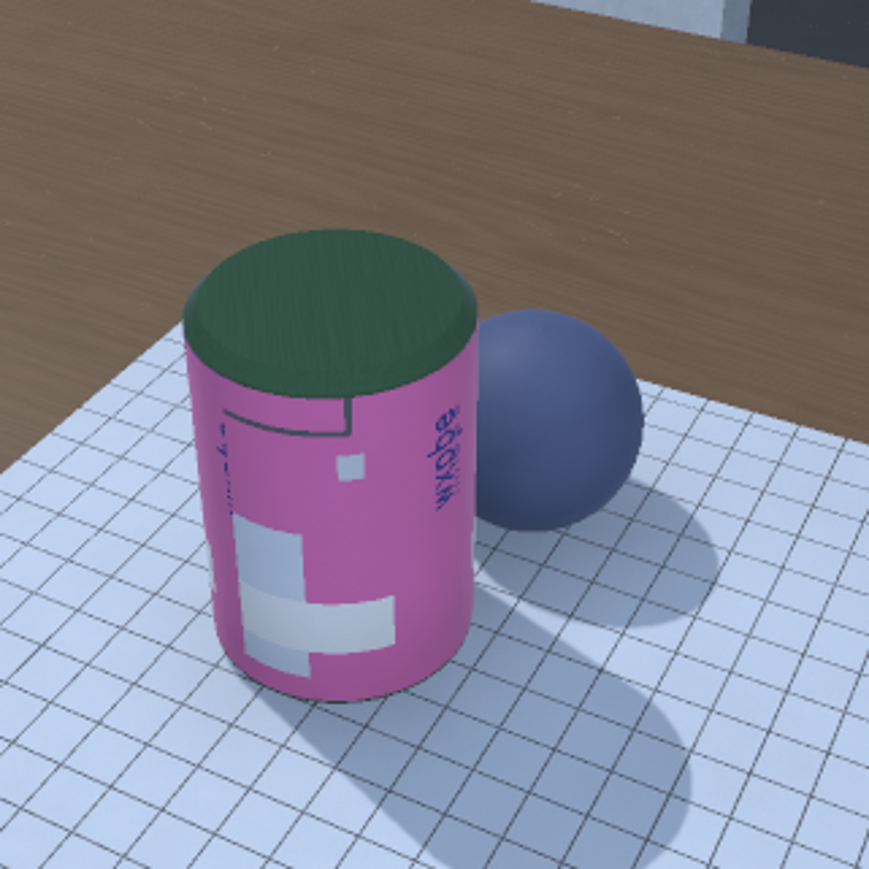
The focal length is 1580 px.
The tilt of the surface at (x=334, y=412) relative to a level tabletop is 90°.
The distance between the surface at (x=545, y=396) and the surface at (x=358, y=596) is 83 millimetres.
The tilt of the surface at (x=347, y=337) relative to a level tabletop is 0°.
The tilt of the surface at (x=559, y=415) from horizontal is 51°.
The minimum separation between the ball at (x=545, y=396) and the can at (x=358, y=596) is 4 millimetres.
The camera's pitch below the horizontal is 37°.
